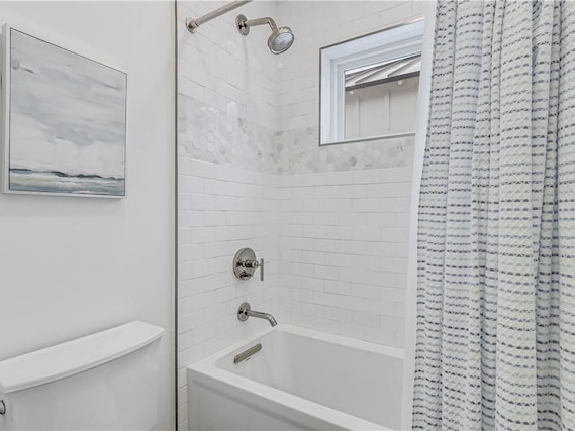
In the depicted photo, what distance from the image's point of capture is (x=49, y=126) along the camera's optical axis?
99 centimetres

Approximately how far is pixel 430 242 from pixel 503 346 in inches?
11.4

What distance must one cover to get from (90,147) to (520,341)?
1294 mm

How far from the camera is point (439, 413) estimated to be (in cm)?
92

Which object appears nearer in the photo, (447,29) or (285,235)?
(447,29)

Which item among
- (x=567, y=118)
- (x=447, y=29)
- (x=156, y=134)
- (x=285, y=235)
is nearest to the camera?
(x=567, y=118)

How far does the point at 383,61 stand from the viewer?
6.29 ft

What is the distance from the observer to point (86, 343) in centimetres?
104

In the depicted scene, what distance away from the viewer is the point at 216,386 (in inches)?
54.9

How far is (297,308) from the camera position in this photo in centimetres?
201

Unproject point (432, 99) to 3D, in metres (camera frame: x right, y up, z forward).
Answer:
(0.40, 0.32, 0.95)

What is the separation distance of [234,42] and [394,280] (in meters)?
1.45

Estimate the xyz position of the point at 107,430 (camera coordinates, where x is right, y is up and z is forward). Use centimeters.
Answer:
(-52, -62, 99)

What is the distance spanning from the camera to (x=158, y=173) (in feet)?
4.47

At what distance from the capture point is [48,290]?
3.32 feet

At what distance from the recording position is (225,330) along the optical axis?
1.69 metres

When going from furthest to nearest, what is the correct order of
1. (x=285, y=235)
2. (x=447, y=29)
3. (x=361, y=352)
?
(x=285, y=235) → (x=361, y=352) → (x=447, y=29)

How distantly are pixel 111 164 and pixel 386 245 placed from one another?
1287 mm

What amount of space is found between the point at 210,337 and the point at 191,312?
18cm

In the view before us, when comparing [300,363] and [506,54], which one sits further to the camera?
[300,363]

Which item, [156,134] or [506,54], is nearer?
[506,54]

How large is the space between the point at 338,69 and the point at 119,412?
1925 mm

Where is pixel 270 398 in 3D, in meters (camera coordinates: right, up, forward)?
(-0.06, -0.66, 1.24)
